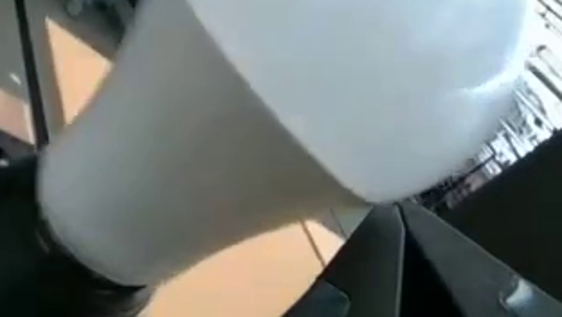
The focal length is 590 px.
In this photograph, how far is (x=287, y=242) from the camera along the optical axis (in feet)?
4.054

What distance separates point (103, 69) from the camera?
1.050m

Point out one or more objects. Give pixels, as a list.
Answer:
- bulb (337, 33)

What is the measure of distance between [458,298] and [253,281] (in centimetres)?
93.7

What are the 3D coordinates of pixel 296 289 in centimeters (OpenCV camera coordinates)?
(3.2, 24.4, 111.0)

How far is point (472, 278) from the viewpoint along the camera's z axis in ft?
0.237

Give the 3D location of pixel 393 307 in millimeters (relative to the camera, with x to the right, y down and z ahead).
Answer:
(13, 17, 66)

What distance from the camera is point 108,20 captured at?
146.53 inches

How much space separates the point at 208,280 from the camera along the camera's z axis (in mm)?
870

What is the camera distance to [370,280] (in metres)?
0.073

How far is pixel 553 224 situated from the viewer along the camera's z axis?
1.189 metres

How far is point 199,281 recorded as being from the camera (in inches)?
33.34
